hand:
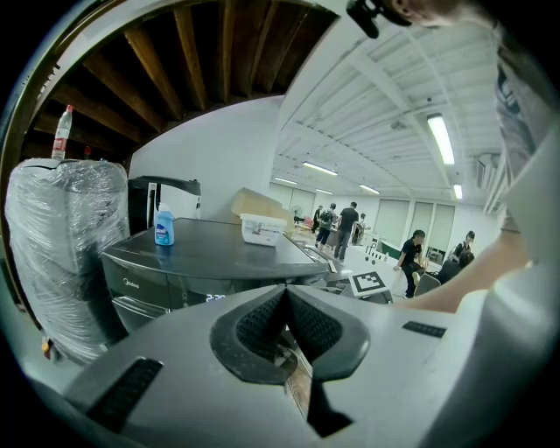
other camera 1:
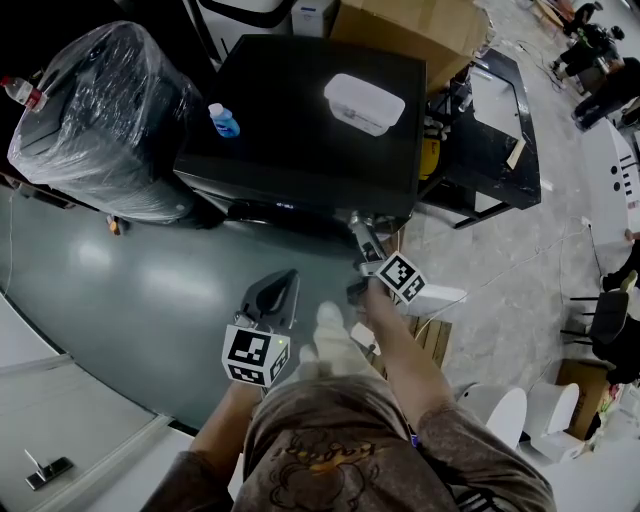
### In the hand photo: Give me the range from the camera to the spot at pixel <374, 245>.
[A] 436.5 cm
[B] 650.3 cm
[A] 436.5 cm

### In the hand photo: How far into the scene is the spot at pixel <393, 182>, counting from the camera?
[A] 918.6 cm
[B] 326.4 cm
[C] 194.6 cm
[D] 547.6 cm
[B] 326.4 cm

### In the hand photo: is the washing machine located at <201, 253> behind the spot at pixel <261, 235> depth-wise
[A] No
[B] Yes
[A] No

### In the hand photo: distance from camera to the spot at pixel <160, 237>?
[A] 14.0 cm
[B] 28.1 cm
[B] 28.1 cm

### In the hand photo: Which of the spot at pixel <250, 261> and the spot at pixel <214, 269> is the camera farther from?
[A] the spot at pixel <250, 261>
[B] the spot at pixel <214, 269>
[A] the spot at pixel <250, 261>

